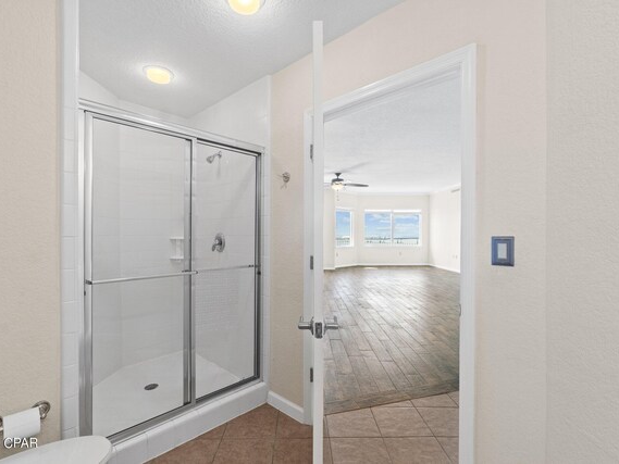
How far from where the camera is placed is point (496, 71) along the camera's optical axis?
3.75ft

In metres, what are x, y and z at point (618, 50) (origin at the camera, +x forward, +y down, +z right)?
(0.74, -0.48, 0.81)

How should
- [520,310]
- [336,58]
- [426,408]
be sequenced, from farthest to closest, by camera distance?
[426,408], [336,58], [520,310]

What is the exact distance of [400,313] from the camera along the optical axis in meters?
4.42

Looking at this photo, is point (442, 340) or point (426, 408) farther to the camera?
point (442, 340)

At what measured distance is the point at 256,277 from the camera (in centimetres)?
228

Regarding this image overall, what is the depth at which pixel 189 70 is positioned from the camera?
7.22 feet

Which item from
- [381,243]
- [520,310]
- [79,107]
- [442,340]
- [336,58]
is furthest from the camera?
[381,243]

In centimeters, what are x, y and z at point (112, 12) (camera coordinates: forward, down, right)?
(158, -125, -112)

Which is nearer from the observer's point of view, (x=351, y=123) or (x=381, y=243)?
(x=351, y=123)

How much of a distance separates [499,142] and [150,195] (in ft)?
7.64

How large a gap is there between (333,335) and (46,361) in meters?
2.84

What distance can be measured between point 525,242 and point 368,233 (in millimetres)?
9363

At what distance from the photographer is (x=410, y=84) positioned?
1.44 metres

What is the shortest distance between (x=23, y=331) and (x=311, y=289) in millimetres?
1417

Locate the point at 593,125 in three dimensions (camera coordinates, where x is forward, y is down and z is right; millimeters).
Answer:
(810, -308, 821)

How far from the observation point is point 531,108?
41.4 inches

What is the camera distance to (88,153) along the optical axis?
1.57 meters

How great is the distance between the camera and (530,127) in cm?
106

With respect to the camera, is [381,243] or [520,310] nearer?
[520,310]

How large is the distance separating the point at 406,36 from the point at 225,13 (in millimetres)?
1018

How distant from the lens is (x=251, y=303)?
2.30 meters

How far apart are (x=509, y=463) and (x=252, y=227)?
6.48 ft
